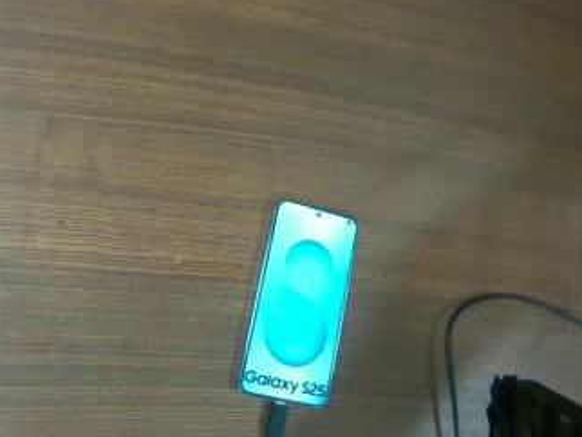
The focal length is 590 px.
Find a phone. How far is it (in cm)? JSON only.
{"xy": [309, 255], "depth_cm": 44.8}
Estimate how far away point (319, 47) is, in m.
0.485
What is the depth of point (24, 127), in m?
0.407
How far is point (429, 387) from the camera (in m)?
0.470
